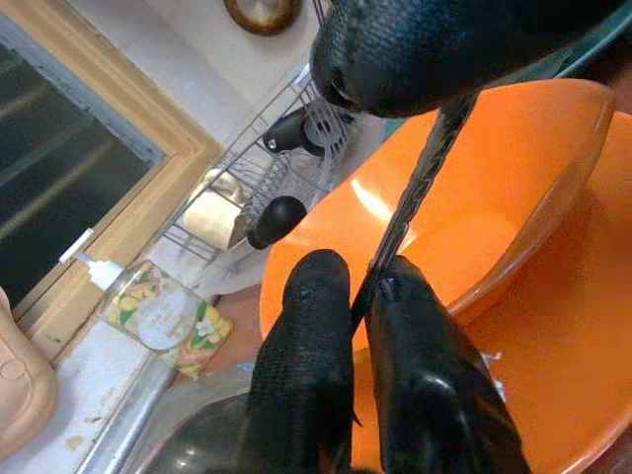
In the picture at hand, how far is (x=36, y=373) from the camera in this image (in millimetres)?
418

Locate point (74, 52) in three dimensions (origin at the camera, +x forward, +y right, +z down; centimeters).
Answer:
(66.3, -41.0, -31.0)

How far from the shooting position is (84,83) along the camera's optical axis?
684 millimetres

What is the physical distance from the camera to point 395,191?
284mm

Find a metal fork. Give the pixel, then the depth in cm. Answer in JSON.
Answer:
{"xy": [414, 188], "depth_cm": 7.9}

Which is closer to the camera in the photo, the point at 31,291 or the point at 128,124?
the point at 31,291

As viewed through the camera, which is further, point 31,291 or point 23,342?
point 31,291

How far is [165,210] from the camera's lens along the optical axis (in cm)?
62.8

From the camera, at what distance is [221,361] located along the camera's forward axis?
420mm

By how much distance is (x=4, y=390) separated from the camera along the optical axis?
39.3 centimetres

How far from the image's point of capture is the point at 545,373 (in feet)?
0.477

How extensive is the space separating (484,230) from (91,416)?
1.521 feet

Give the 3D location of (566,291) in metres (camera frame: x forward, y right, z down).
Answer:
(0.165, 0.103, 0.023)

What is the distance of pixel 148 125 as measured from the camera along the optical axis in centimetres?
72.0

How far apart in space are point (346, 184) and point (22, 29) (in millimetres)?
668

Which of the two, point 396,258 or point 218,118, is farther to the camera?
point 218,118

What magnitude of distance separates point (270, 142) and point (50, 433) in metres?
0.472

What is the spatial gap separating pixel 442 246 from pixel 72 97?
70.1 cm
